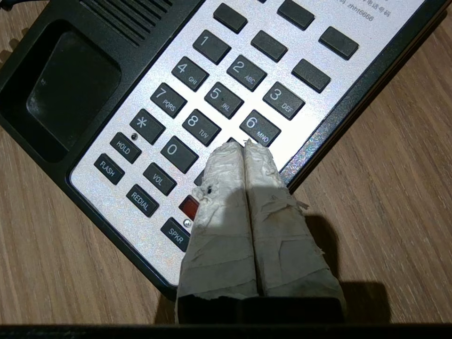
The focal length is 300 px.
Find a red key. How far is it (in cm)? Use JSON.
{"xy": [189, 206], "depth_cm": 13.3}
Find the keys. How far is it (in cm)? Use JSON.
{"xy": [214, 101], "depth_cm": 13.3}
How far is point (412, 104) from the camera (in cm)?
16.4
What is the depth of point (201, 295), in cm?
6.8
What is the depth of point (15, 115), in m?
0.16
